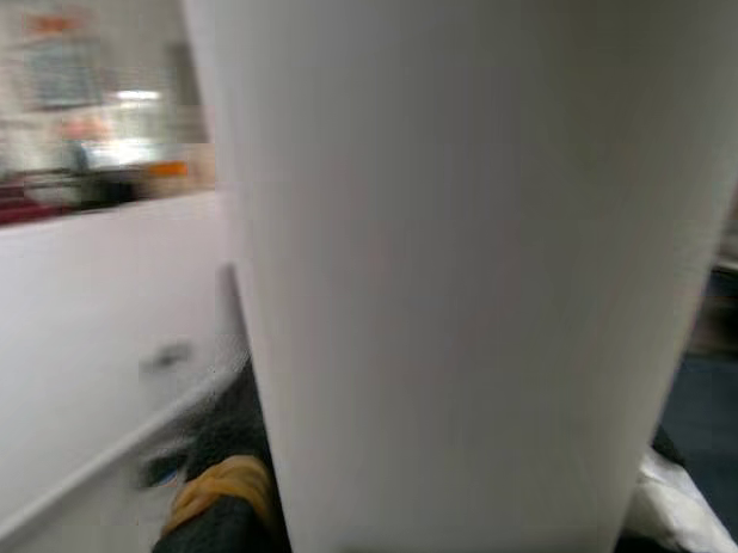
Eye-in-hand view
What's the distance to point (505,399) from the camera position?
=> Around 0.056 m
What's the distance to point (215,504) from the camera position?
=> Around 0.069 m
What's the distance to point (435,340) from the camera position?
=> Around 0.053 m
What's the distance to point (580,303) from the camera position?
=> Around 0.051 m
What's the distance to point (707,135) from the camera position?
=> Around 0.048 m
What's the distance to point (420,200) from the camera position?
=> Around 0.048 m
